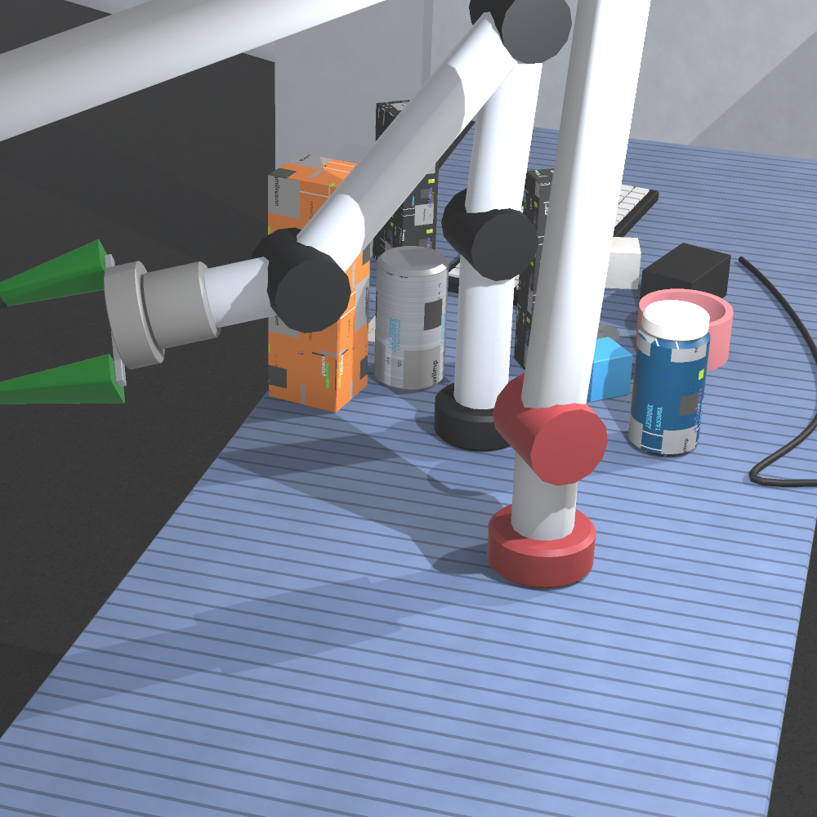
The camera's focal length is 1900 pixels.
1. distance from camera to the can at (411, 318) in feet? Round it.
6
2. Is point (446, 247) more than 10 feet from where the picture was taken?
No
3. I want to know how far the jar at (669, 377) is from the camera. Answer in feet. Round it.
5
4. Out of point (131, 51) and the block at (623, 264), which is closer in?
point (131, 51)
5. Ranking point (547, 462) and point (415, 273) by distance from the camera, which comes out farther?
point (415, 273)
